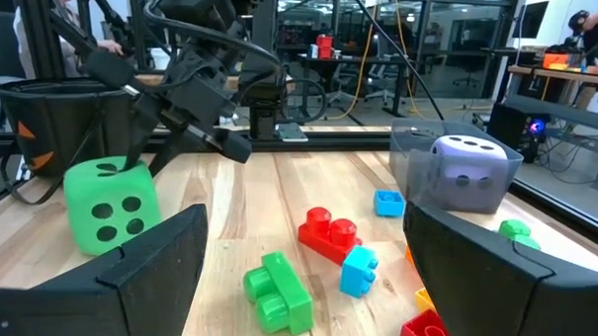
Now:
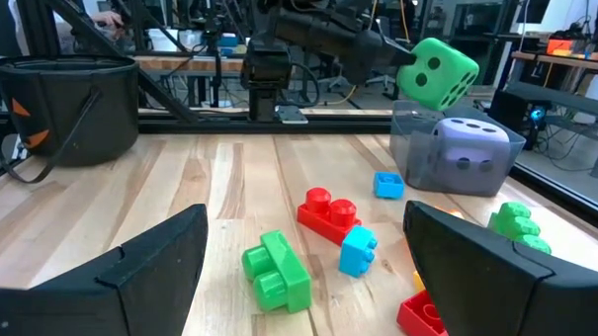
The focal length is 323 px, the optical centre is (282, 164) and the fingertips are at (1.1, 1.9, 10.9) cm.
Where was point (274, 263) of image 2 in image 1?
[275, 284]
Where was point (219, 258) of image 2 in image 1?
[221, 279]
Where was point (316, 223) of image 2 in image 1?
[317, 243]
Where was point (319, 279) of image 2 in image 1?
[321, 300]
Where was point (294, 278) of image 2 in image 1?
[295, 299]
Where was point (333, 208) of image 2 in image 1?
[334, 227]
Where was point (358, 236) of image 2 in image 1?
[359, 256]
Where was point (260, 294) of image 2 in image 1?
[262, 316]
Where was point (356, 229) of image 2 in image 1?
[357, 249]
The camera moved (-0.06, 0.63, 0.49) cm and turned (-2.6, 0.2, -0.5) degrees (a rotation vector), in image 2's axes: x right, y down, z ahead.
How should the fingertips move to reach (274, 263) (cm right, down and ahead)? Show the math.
Same point in image 1: (275, 284)
Lens distortion: small
With the camera's turn undone = (275, 284) rotated by (2.6, -0.2, 0.5) degrees = (273, 268)
Parallax in y = 268 − 263 = 5 px, too small to triangulate
Estimated depth ≈ 25.9 cm
Right of the camera = (x − centre x) × depth / focal length = (274 − 282) × 25.9 / 323 = -0.6 cm
Down from the camera = (y − centre y) × depth / focal length = (263 − 164) × 25.9 / 323 = 7.9 cm
Offset = (right, down, depth) − fingertips = (-0.6, 7.9, 25.9) − (1.1, 1.9, 10.9) = (-1.7, 6.0, 15.0) cm
Between the fingers? no
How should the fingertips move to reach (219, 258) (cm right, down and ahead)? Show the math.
Same point in image 1: (221, 279)
Lens distortion: small
With the camera's turn undone = (221, 279) rotated by (2.6, -0.2, 0.5) degrees = (220, 262)
Parallax in y = 262 − 258 = 4 px, too small to triangulate
Estimated depth ≈ 30.2 cm
Right of the camera = (x − centre x) × depth / focal length = (219 − 282) × 30.2 / 323 = -5.9 cm
Down from the camera = (y − centre y) × depth / focal length = (258 − 164) × 30.2 / 323 = 8.8 cm
Offset = (right, down, depth) − fingertips = (-5.9, 8.8, 30.2) − (1.1, 1.9, 10.9) = (-7.0, 6.9, 19.3) cm
Between the fingers? no
